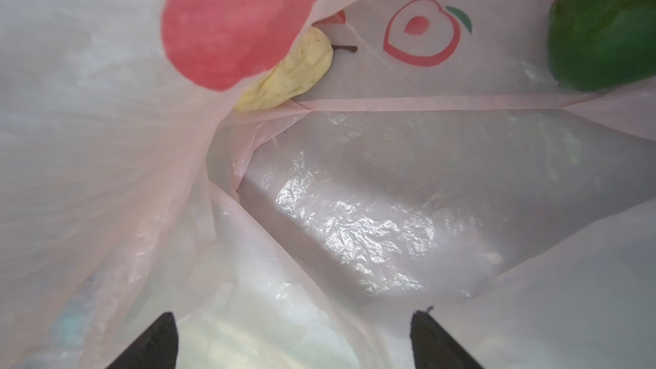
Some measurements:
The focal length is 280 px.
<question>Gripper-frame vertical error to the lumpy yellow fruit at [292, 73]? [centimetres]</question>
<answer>Go 5.2 centimetres up.</answer>
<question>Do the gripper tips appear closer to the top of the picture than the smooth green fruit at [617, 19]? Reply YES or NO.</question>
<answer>NO.</answer>
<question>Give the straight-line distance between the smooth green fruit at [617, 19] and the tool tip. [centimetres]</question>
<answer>The gap is 20.4 centimetres.</answer>
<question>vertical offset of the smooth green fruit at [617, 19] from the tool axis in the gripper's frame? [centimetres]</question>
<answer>You'd move 8.6 centimetres up.</answer>
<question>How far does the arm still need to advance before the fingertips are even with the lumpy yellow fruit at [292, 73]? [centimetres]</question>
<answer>About 14.9 centimetres, forward only.</answer>
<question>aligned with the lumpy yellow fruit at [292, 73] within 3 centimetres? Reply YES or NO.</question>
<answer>NO</answer>
